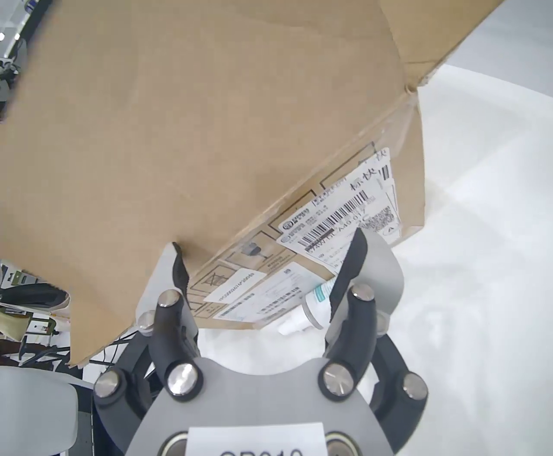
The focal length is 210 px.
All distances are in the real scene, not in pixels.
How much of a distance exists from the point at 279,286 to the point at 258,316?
64 millimetres

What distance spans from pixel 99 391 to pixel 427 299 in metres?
0.237

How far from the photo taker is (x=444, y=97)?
0.240m

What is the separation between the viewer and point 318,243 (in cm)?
16.5

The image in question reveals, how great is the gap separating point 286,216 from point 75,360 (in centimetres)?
24.9

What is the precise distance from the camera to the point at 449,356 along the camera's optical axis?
0.165 metres

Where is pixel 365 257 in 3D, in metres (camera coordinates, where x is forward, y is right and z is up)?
(0.088, 0.040, -0.013)

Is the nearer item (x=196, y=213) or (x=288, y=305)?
(x=196, y=213)

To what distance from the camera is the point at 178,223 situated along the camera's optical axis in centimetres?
12.4

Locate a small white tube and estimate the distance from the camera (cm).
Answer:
(314, 304), 21.9 cm

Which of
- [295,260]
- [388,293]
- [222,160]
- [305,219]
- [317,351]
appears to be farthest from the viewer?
[317,351]

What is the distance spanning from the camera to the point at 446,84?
24.4 cm

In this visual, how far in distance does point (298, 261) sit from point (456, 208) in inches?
6.70

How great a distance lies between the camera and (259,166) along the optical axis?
0.110 metres

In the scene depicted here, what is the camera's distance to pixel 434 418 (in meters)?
0.155

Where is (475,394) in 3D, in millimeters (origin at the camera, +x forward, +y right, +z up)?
(145, 162, -129)

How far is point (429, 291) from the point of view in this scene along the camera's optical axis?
7.46 inches
